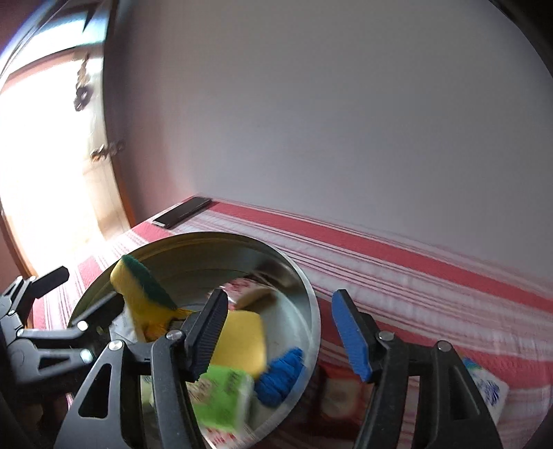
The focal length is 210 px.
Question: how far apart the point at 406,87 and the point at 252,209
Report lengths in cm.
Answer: Close to 40.5 centimetres.

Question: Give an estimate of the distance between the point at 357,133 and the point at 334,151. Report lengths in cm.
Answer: Roughly 5.7 centimetres.

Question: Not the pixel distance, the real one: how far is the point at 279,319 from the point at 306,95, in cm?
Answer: roughly 36.8 centimetres

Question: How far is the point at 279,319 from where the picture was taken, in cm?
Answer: About 20.7 centimetres.

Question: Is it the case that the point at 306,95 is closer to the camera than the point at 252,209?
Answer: Yes.

